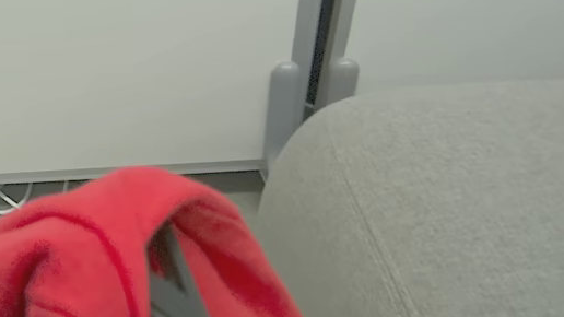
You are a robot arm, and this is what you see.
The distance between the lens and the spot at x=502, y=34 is 32.1 inches.
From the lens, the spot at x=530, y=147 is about 15.8 inches away.
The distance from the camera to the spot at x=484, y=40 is 32.1 inches.
